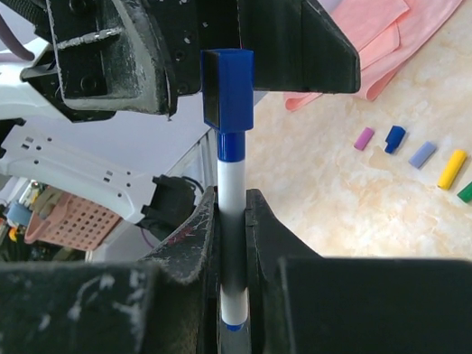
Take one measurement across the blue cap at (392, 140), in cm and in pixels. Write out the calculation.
Physical size ~ 3.4 cm
Endpoints: (387, 152), (400, 127)
Size in the image = sqrt((400 - 387)**2 + (152 - 127)**2) = 28 px
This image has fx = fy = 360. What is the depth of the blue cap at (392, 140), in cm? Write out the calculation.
Distance from the camera = focal length * physical size / size in the image = 360 * 3.4 / 28 = 43.7 cm
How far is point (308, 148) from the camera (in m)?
0.546
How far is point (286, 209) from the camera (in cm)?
51.3
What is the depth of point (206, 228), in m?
0.097
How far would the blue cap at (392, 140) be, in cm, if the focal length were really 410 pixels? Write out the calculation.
Distance from the camera = focal length * physical size / size in the image = 410 * 3.4 / 28 = 49.8 cm
